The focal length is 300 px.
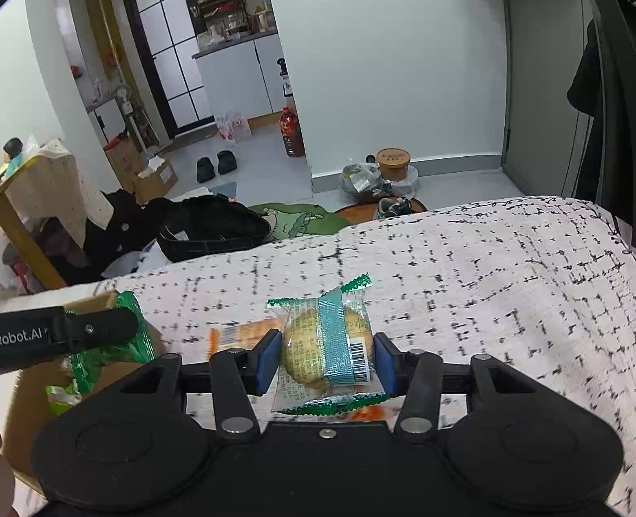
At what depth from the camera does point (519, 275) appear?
0.760 ft

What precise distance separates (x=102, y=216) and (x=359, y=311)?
1048mm

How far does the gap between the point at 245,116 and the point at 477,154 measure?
63.71 inches

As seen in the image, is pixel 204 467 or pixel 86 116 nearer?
pixel 204 467

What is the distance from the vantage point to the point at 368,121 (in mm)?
1153

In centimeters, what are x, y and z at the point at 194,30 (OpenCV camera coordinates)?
(-113.0, -204.8, 200.1)

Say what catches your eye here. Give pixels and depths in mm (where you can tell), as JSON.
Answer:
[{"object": "orange packet", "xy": [242, 334], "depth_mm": 266}, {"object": "box", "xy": [30, 403]}, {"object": "teal band", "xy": [325, 346]}, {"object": "bed cover", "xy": [503, 281], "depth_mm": 240}]

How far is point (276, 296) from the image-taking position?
32.3 cm

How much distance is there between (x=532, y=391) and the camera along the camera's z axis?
2.38 inches

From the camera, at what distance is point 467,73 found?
0.956 m

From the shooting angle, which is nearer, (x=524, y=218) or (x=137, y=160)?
(x=524, y=218)

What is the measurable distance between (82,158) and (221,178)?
0.839m

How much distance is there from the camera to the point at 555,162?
0.810 meters

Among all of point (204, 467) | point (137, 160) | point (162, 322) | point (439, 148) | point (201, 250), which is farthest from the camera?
point (137, 160)

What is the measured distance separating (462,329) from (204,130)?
9.703 ft

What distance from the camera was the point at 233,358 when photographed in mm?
89

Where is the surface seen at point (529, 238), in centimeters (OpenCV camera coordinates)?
(22.8, -2.3, 27.2)

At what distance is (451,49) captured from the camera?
0.896 m
